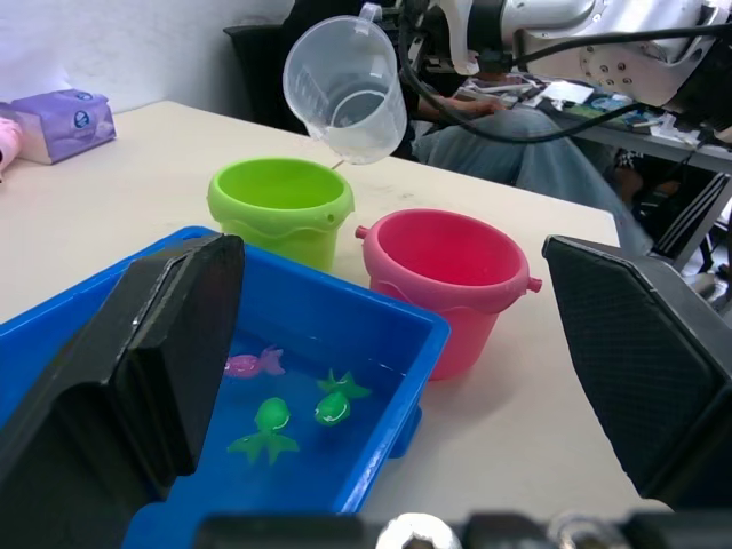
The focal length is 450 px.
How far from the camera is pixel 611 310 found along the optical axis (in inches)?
2.91

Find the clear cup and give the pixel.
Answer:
[344,86]

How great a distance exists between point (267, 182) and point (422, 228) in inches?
5.98

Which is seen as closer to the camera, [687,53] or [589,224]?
[687,53]

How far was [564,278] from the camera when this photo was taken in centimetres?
9.1

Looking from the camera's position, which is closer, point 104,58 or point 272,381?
point 272,381

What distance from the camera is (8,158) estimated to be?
0.510 m

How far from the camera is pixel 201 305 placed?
0.071 m

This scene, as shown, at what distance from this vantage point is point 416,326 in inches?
10.41

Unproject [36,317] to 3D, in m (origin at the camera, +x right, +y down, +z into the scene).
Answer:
(-0.171, 0.023, 0.229)

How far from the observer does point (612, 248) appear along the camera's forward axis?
0.079 meters

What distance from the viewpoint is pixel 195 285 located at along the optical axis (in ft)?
0.224

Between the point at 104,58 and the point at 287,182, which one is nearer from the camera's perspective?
the point at 287,182

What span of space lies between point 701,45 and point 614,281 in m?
0.297

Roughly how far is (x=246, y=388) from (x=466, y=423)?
0.145 m

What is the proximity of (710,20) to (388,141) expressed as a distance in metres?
0.229

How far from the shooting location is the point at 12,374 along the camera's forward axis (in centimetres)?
22.9

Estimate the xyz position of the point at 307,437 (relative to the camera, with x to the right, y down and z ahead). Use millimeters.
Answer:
(-35, 96, 260)
